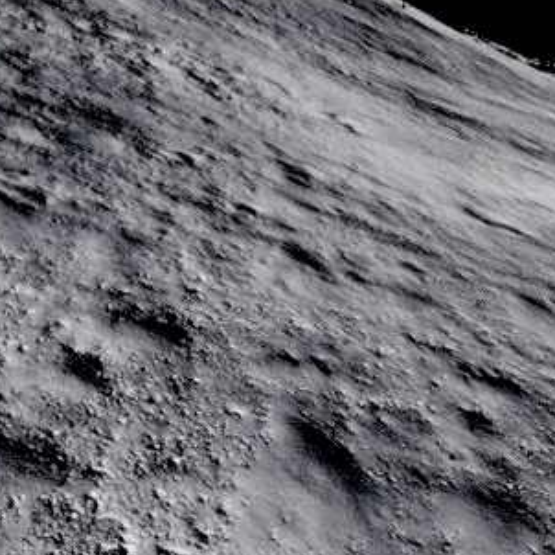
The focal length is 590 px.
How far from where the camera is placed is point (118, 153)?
39.2ft

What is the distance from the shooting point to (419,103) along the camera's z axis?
99.4 ft

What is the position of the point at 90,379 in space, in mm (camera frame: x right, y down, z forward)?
(-1644, 932, 5830)

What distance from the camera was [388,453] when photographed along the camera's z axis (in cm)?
565

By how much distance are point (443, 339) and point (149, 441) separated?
13.9 ft

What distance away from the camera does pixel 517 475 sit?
5673 mm

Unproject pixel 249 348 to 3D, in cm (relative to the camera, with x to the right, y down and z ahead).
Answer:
(-27, 79, 676)

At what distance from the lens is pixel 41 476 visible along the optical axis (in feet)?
15.6

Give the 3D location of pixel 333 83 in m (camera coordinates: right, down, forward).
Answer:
(2.80, -9.24, 27.87)

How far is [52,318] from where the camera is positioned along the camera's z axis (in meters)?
6.56

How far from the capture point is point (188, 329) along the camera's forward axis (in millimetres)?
6850

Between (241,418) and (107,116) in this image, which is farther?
(107,116)

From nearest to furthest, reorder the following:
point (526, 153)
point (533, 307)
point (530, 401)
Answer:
point (530, 401) < point (533, 307) < point (526, 153)

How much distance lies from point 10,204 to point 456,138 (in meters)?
19.7

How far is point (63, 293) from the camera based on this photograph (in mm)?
7041

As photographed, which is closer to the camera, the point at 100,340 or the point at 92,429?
the point at 92,429

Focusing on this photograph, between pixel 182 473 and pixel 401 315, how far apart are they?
4224mm

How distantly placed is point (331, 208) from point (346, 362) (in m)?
5.57

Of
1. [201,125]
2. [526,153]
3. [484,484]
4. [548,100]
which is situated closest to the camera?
[484,484]

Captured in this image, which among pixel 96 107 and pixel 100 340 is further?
pixel 96 107

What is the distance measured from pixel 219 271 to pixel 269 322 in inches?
53.9

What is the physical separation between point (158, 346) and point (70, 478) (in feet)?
6.26

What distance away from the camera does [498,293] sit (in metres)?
9.74
